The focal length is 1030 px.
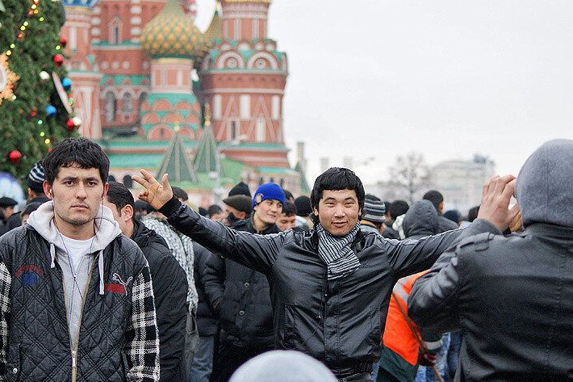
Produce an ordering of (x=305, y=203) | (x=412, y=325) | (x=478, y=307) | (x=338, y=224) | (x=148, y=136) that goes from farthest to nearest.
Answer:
(x=148, y=136), (x=305, y=203), (x=412, y=325), (x=338, y=224), (x=478, y=307)

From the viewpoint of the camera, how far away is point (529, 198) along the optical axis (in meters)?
3.20

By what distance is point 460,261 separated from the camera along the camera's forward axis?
3194 millimetres

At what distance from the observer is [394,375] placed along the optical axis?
24.9 ft

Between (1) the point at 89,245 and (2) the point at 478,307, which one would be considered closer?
(2) the point at 478,307

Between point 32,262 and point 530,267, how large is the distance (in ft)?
6.23

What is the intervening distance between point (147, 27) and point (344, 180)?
5504cm

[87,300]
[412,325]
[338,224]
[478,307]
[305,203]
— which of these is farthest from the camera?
[305,203]

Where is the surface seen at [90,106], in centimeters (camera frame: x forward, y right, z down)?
(5670, -1063, -461)

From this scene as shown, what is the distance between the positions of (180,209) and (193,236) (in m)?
0.13

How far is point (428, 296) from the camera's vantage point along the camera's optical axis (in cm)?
325

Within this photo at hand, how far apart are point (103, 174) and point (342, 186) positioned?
47.1 inches

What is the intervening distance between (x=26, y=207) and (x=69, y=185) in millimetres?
3511

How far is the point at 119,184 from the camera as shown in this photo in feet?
18.0

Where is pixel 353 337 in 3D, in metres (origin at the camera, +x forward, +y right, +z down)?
(4.54, 0.29, 0.64)

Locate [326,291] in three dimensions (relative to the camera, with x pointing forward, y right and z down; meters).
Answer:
(4.59, 0.18, 0.45)

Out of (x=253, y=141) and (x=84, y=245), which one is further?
(x=253, y=141)

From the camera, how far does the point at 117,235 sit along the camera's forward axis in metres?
4.16

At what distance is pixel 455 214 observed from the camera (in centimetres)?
1381

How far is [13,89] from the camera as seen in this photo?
1524 centimetres

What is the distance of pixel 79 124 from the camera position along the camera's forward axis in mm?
16310

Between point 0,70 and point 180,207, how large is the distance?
11106mm

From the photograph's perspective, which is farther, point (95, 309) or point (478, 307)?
point (95, 309)
